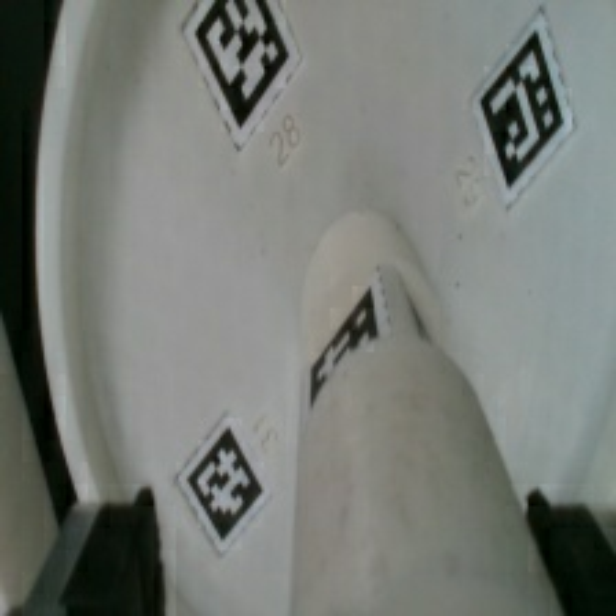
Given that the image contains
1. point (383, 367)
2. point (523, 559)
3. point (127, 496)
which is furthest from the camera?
point (127, 496)

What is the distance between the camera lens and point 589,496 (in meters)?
0.162

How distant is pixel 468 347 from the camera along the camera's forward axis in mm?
153

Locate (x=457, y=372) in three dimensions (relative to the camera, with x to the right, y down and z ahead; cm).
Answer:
(2.9, 0.8, 8.7)

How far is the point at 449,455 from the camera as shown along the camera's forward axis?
0.071m

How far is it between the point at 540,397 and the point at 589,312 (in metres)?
0.023

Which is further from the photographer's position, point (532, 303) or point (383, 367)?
point (532, 303)

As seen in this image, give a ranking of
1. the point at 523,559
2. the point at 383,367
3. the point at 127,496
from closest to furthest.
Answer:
the point at 523,559
the point at 383,367
the point at 127,496

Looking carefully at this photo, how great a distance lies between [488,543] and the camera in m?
0.061

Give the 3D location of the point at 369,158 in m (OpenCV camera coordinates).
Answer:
(0.018, -0.026, 0.138)

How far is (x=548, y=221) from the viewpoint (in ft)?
0.475

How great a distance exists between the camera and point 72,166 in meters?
0.131

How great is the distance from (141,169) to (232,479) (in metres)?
0.068

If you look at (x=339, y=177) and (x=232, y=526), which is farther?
(x=232, y=526)

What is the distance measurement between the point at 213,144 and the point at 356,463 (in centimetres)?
8.4

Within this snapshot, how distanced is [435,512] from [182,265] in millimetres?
102

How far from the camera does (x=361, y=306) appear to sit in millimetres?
97

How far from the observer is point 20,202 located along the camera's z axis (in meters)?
0.139

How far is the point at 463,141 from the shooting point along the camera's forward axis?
138 mm

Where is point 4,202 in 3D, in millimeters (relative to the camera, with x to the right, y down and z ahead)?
(-99, -18, 139)

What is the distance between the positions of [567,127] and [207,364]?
12.5cm

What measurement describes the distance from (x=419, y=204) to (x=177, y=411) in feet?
0.301

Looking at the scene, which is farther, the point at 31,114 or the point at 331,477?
the point at 31,114
